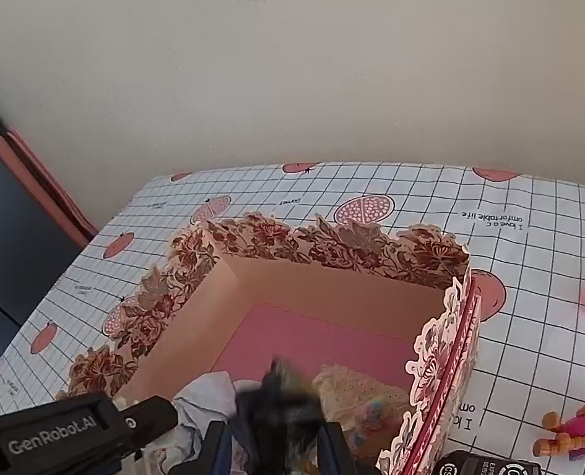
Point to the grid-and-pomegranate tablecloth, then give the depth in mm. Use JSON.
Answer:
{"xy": [571, 219], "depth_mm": 323}

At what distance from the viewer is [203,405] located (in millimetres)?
224

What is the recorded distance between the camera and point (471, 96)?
1.426 ft

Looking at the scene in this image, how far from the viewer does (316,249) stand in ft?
0.906

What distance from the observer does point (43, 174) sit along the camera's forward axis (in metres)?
1.345

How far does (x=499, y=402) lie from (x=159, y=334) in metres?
0.273

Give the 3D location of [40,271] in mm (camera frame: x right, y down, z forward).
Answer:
(-1026, 81, 1317)

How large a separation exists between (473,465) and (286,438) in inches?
6.18

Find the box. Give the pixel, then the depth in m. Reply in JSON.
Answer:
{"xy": [441, 342], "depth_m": 0.165}

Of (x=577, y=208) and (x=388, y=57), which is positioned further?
(x=388, y=57)

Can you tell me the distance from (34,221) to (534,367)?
1.628m

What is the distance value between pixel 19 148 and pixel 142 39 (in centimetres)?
101.1

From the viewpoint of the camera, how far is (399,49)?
44.5 centimetres

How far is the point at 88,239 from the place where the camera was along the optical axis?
5.085 ft

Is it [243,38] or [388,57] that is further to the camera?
[243,38]

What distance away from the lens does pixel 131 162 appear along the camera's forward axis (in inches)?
38.97

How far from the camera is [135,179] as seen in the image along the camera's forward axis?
3.454 feet

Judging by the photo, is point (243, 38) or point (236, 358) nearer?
point (236, 358)

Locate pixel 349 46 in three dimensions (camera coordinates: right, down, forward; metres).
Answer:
(0.080, -0.271, 0.478)
